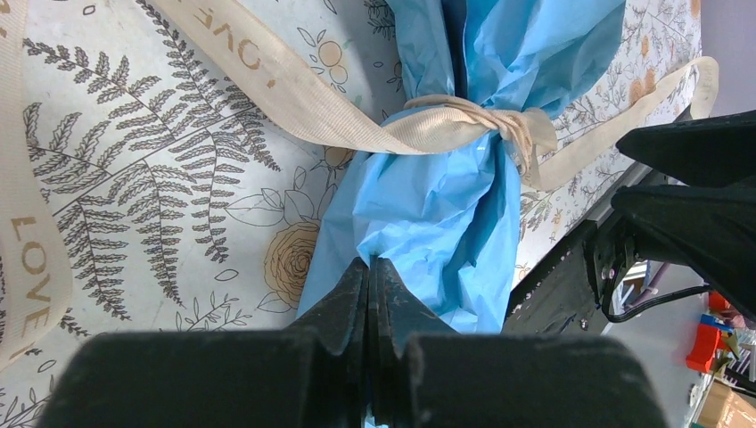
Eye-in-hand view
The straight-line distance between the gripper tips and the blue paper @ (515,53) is 4 inches.
